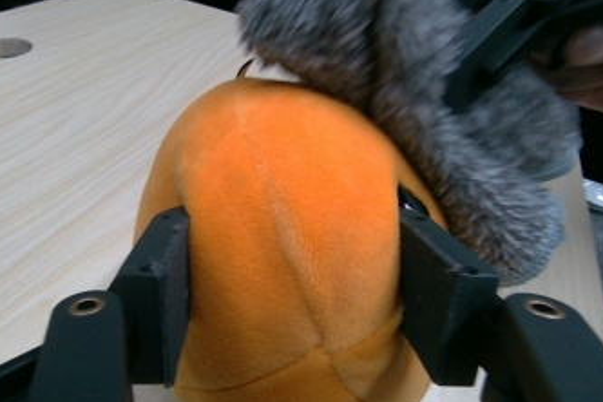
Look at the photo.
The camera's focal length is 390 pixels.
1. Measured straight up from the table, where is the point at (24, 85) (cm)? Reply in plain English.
It's 0.0 centimeters up.
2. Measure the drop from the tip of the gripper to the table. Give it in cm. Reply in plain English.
The tips are 9.2 centimeters up.
